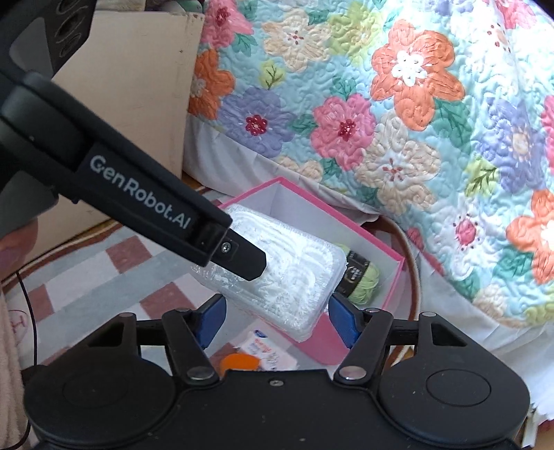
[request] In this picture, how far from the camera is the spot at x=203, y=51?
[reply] 42.2 cm
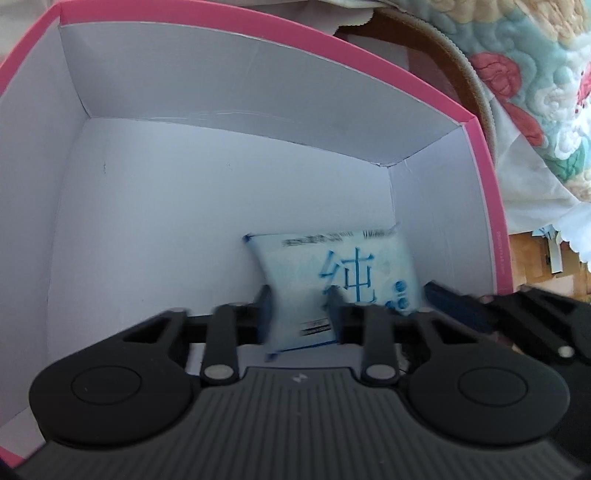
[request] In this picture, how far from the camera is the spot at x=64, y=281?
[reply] 12.6 cm
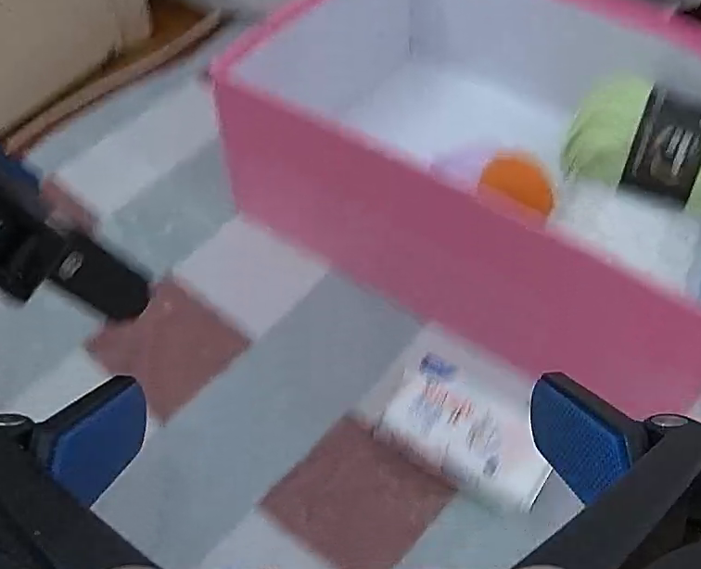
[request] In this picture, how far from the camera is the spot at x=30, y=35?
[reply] 44.7 cm
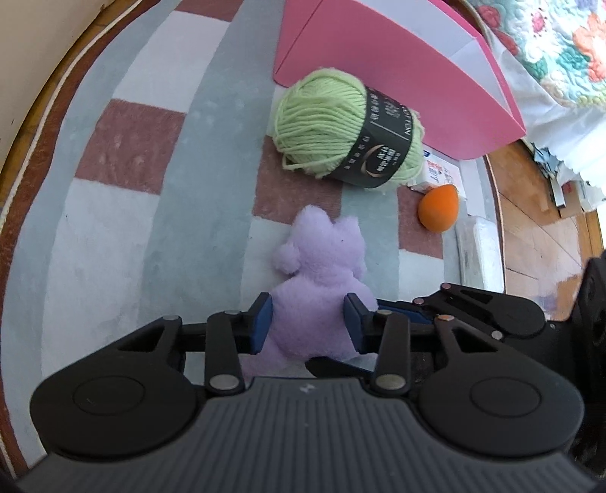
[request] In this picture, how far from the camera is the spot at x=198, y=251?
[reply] 16.8 cm
